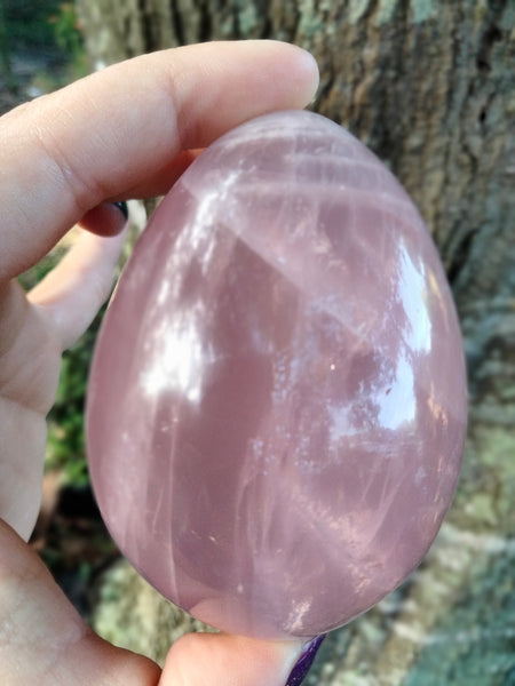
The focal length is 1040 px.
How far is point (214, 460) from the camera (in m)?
0.156
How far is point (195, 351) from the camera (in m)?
0.156
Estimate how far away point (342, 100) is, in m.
0.231
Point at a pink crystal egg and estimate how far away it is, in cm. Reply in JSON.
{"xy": [279, 385], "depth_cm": 15.5}
